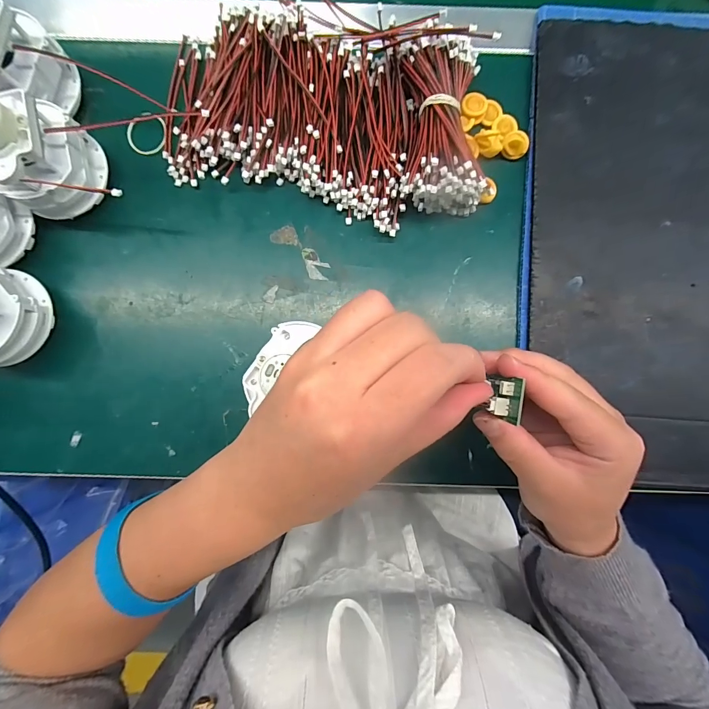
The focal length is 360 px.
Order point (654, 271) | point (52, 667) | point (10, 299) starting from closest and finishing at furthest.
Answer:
point (52, 667)
point (10, 299)
point (654, 271)

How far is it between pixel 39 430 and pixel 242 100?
0.294m

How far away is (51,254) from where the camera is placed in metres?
0.282

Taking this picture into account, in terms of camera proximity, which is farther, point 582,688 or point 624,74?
point 624,74

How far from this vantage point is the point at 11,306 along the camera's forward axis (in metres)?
0.241

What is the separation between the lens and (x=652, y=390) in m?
0.266

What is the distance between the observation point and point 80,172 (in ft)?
0.839

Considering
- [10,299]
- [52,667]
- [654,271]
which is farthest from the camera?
[654,271]

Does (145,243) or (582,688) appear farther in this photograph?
(145,243)

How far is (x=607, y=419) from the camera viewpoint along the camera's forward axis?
0.178m

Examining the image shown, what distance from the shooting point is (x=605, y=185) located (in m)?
0.275

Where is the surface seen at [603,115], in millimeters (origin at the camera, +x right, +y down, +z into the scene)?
(194, -186, 281)

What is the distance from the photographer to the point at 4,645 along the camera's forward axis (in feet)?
0.662

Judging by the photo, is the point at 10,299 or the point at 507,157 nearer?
the point at 10,299

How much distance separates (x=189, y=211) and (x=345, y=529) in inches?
12.35

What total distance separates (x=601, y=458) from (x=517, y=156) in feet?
0.761

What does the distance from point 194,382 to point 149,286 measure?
8.4 cm

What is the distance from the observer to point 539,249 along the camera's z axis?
0.901ft

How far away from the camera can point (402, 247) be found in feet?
0.937

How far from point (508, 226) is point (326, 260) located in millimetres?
148

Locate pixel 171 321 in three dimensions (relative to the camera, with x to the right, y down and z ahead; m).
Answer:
(-0.143, -0.025, 0.281)

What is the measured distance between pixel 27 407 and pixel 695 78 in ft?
1.890

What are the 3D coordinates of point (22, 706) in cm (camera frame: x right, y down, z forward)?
(-16.2, 17.2, 17.6)
